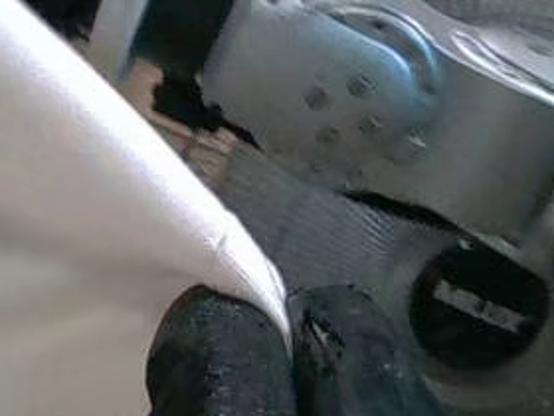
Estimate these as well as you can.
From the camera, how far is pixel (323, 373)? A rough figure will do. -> approximately 7 centimetres
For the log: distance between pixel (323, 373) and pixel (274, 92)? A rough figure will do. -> approximately 17 centimetres
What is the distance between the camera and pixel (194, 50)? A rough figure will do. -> approximately 23 centimetres
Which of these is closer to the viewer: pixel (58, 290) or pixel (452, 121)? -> pixel (58, 290)
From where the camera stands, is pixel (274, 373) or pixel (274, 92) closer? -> pixel (274, 373)
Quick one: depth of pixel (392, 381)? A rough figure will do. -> approximately 7 centimetres
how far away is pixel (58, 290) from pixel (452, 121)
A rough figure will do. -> approximately 15 centimetres
